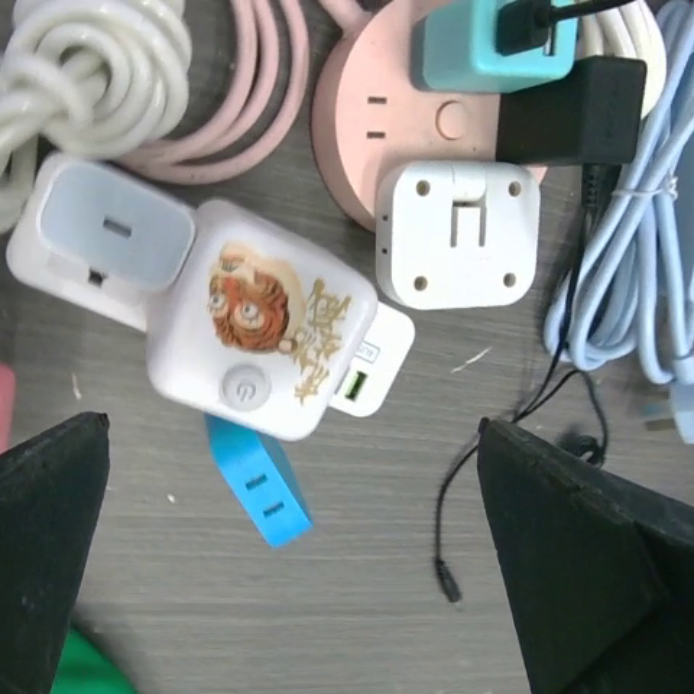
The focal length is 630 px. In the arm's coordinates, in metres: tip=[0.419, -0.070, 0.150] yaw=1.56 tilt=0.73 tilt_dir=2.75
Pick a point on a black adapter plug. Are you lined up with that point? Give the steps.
Black adapter plug: pixel (568, 122)
Where the gripper would land if lowered vertically: (252, 385)
Error right in the image ≈ 0.118 m
Error up in the image ≈ 0.082 m
Image right, in the arm's axes = (cos(yaw), sin(yaw)) = (cos(1.56), sin(1.56)) = (0.011, 1.000)
Image up, in the arm's axes = (-sin(yaw), cos(yaw)) = (-1.000, 0.011)
Move = error right × image right + error up × image up = 0.118 × (0.011, 1.000) + 0.082 × (-1.000, 0.011) = (-0.081, 0.119) m
Target = tip + move = (0.419, -0.070) + (-0.081, 0.119) = (0.338, 0.049) m
Distance to move = √((-0.081)² + 0.119²) = 0.144 m
Lined up (within 0.02 m)? 0.144 ≥ 0.02, so no
